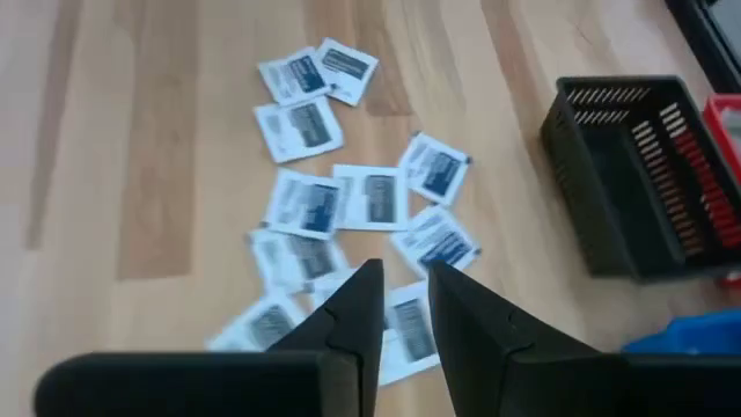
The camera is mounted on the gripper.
What is the full left/right, up/down, forward/back move of the jaws toward the small white printed packet located at column 349, row 64? No need to be exact. Write numbers in words.
left three centimetres / up six centimetres / forward twenty-four centimetres

What is the full left/right, up/down, forward/back move of the jaws toward the blue bin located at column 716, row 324? No need to be exact. Write numbers in words.
right twenty centimetres / down nine centimetres / forward nine centimetres

